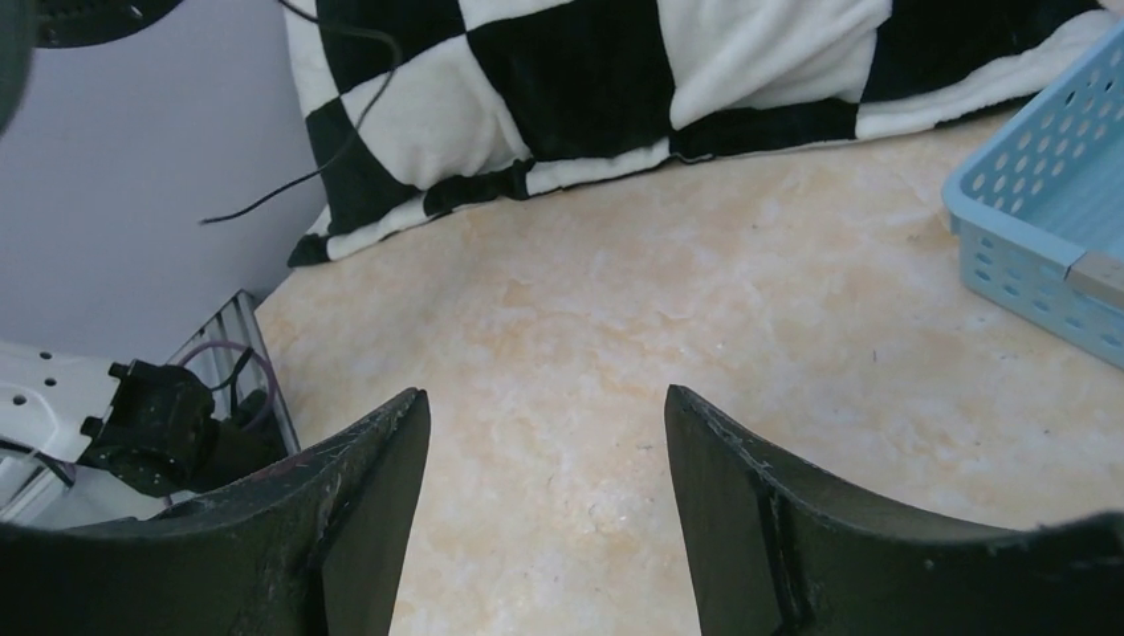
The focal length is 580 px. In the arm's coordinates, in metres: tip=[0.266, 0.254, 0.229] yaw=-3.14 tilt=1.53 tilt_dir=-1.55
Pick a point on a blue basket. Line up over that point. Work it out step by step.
Blue basket: pixel (1035, 191)
Spot straight below the gripper: (736, 583)
Gap right in the image ≈ 0.203 m
Gap up in the image ≈ 0.169 m
Image right, in the arm's axes = (cos(yaw), sin(yaw)) = (cos(-3.14), sin(-3.14)) = (-1.000, -0.002)
Image up, in the arm's axes = (-sin(yaw), cos(yaw)) = (0.002, -1.000)
Move = gap right * image right + gap up * image up = 0.203 * (-1.000, -0.002) + 0.169 * (0.002, -1.000) = (-0.203, -0.169) m
Goal = tip + move = (0.266, 0.254) + (-0.203, -0.169) = (0.063, 0.085) m
Length of the move = sqrt((-0.203)^2 + (-0.169)^2) = 0.264 m
Lined up to begin with (within 0.02 m)? 0.264 >= 0.02, so no
